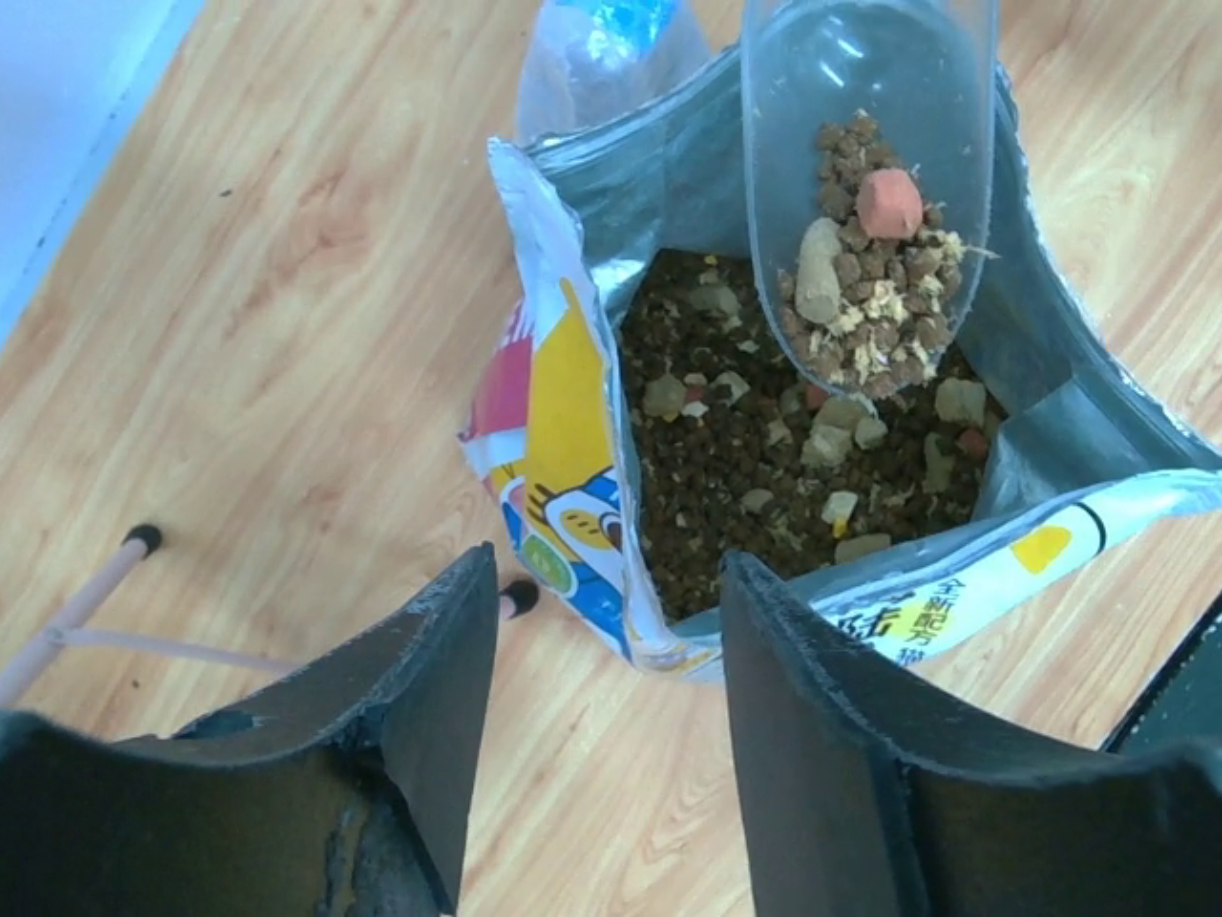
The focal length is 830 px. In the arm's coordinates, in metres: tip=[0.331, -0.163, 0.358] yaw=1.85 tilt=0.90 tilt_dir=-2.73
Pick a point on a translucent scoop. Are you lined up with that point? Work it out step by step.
Translucent scoop: pixel (823, 77)
Going straight down, the gripper lands at: (692, 507)
Offset right in the picture ≈ 0.042 m
Offset up in the picture ≈ 0.118 m
Picture right, in the arm's axes = (cos(yaw), sin(yaw)) = (cos(1.85), sin(1.85)) = (-0.276, 0.961)
Picture up, in the arm's axes = (-sin(yaw), cos(yaw)) = (-0.961, -0.276)
Move = offset right × picture right + offset up × picture up = 0.042 × (-0.276, 0.961) + 0.118 × (-0.961, -0.276) = (-0.125, 0.008) m
New position = tip + move = (0.331, -0.163) + (-0.125, 0.008) = (0.206, -0.155) m
Distance to move = √((-0.125)² + 0.008²) = 0.125 m
Lined up (within 0.02 m)? 0.125 ≥ 0.02, so no
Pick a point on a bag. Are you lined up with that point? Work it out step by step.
Bag: pixel (621, 191)
Going straight down, the gripper lands at: (692, 507)
Offset right in the picture ≈ -0.013 m
Offset up in the picture ≈ 0.097 m
Picture right, in the arm's axes = (cos(yaw), sin(yaw)) = (cos(1.85), sin(1.85)) = (-0.276, 0.961)
Picture up, in the arm's axes = (-sin(yaw), cos(yaw)) = (-0.961, -0.276)
Move = offset right × picture right + offset up × picture up = -0.013 × (-0.276, 0.961) + 0.097 × (-0.961, -0.276) = (-0.090, -0.039) m
New position = tip + move = (0.331, -0.163) + (-0.090, -0.039) = (0.241, -0.202) m
Distance to move = √((-0.090)² + (-0.039)²) = 0.098 m
Lined up (within 0.02 m)? 0.098 ≥ 0.02, so no
